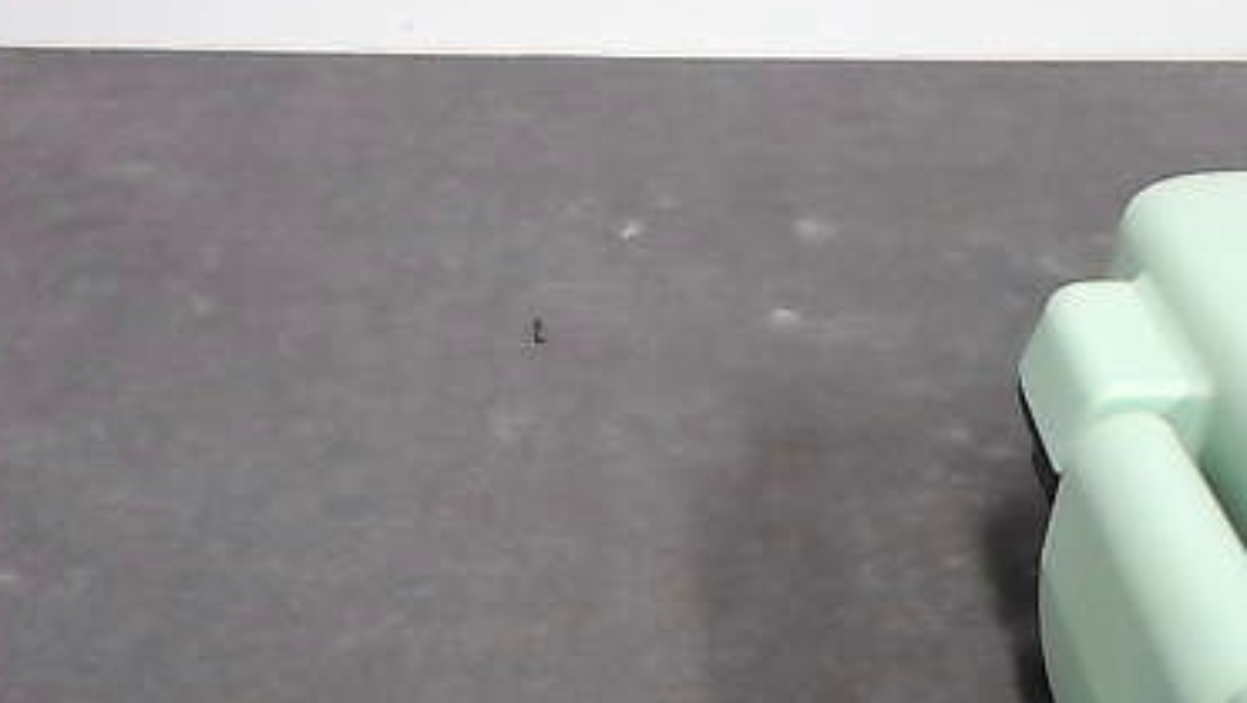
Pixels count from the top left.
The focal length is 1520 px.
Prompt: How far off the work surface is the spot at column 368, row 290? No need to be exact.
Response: 0.00 metres.

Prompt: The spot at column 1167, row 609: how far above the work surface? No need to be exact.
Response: 0.07 metres.

